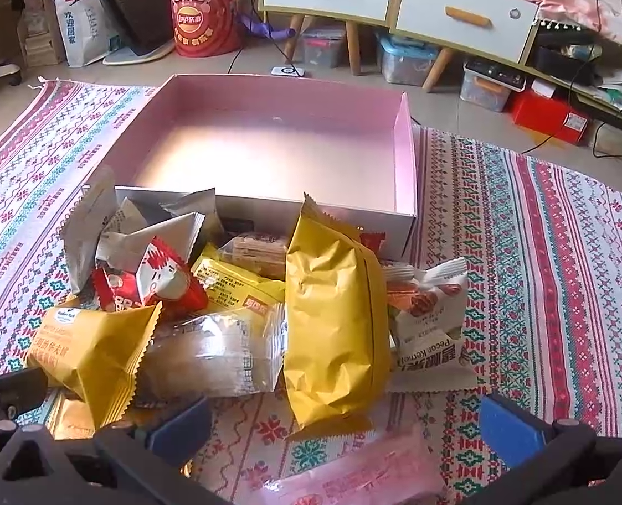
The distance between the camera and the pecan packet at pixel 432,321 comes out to 22.0 cm.
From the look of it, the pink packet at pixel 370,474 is 17.8 cm from the camera.
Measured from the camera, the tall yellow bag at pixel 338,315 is 18.1 cm away.
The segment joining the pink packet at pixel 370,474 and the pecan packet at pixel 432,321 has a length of 9.1 cm.
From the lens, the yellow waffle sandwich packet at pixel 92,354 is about 18.2 cm away.
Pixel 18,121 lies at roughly 43.6 cm from the camera.
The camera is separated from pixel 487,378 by 24.3 cm.
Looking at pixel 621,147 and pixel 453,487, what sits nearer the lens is pixel 453,487.
